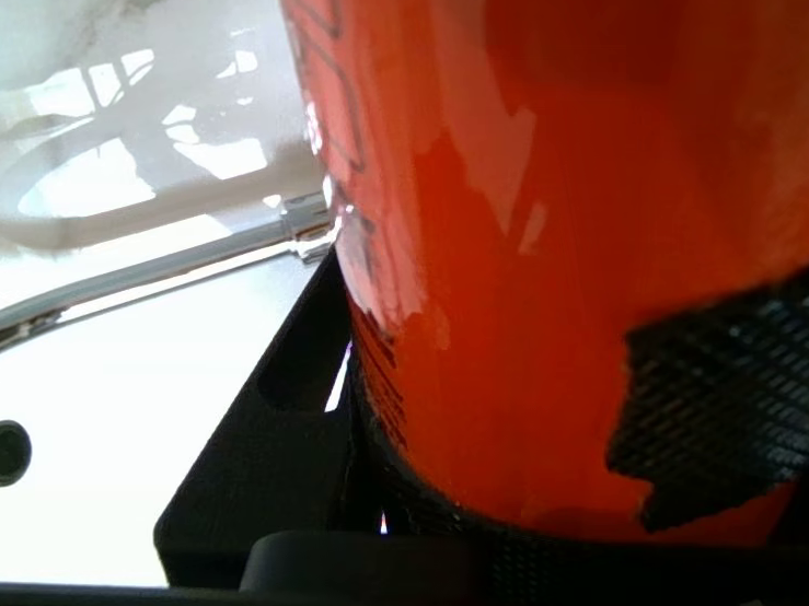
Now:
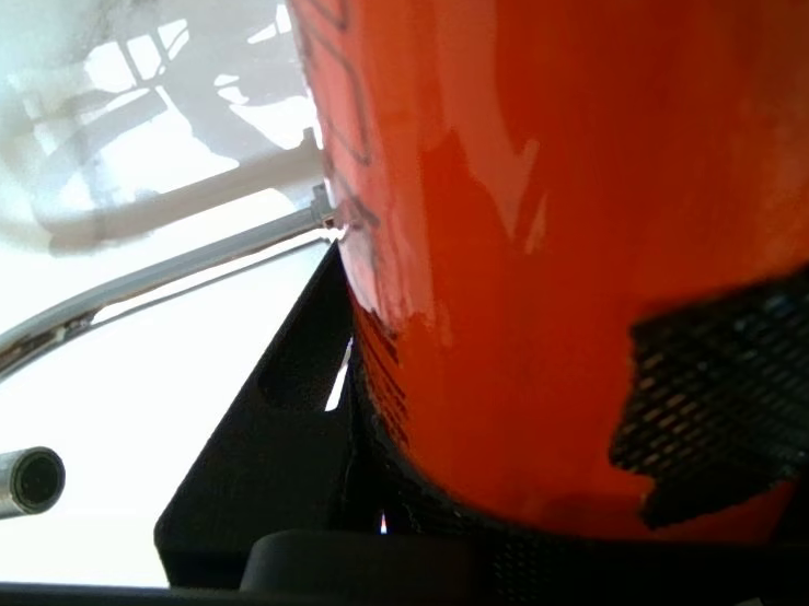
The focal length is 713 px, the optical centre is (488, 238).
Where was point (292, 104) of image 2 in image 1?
[268, 122]
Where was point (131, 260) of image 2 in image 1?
[94, 267]
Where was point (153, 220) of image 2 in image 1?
[120, 227]
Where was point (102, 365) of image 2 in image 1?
[52, 374]
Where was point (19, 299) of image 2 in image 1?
out of view
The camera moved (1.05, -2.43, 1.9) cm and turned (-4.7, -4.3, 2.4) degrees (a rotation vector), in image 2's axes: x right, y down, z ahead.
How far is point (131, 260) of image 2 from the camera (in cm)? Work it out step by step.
Match in image 1: (94, 267)
Lens distortion: small
Without the rotation = (94, 267) rotated by (4.7, 4.3, -2.4) degrees = (162, 223)
Parallax in y = 223 - 260 = -37 px
Pixels from centre = 223 - 238 = -15 px
Depth = (focal length × move down - pixels from centre × move ahead) / parallax = (713 × (-2.43) - (-15) × 1.9) / (-37) = (-1732.59 - (-28.5)) / (-37) = -1704.09 / (-37) = 46.1 cm
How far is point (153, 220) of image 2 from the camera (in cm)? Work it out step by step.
Match in image 1: (120, 227)
Lens distortion: small
Without the rotation = (120, 227) rotated by (4.7, 4.3, -2.4) degrees = (183, 184)
Parallax in y = 184 - 220 = -36 px
Pixels from centre = 184 - 238 = -54 px
Depth = (focal length × move down - pixels from centre × move ahead) / parallax = (713 × (-2.43) - (-54) × 1.9) / (-36) = (-1732.59 - (-102.6)) / (-36) = -1629.99 / (-36) = 45.3 cm
